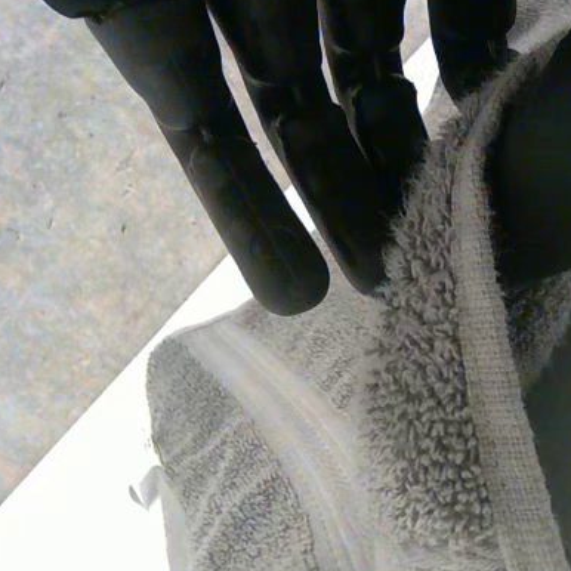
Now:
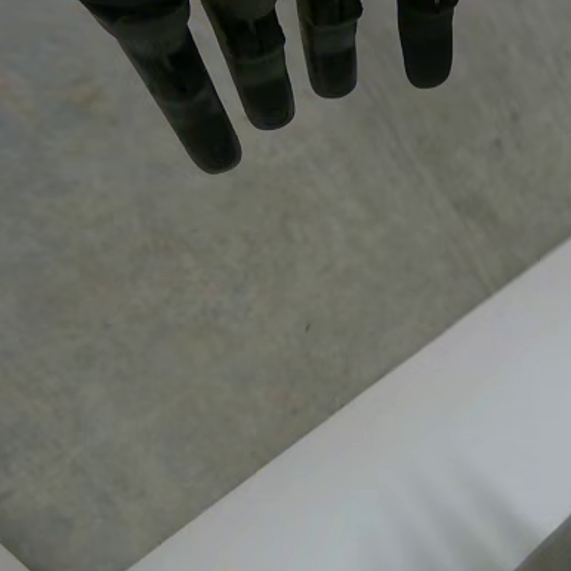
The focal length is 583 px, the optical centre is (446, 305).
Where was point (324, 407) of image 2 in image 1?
[166, 305]
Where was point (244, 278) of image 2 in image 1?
[33, 189]
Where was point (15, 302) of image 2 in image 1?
out of view
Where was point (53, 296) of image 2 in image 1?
out of view
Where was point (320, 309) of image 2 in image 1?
[131, 207]
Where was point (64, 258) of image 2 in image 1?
out of view
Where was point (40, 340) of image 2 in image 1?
out of view
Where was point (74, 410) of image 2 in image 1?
out of view
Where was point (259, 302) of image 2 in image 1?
[59, 211]
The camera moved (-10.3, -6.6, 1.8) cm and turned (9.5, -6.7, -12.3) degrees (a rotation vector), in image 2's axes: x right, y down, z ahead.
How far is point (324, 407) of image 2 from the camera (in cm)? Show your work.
In image 1: (166, 305)
Lens distortion: small
Corrected for the turn = (166, 305) rotated by (-9.5, 6.7, 12.3) degrees = (240, 349)
Disparity in x = 240 - 324 = -84 px
Pixels from centre = 240 - 446 = -206 px
Depth = (focal length * move right - pixels from centre * move ahead) / disparity = (583 * (-10.3) - (-206) * 1.8) / (-84) = (-6004.9 - (-370.8)) / (-84) = -5634.1 / (-84) = 67.1 cm
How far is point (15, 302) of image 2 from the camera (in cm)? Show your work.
In image 1: out of view, so can't triangulate
Depth by eye: about 54.5 cm
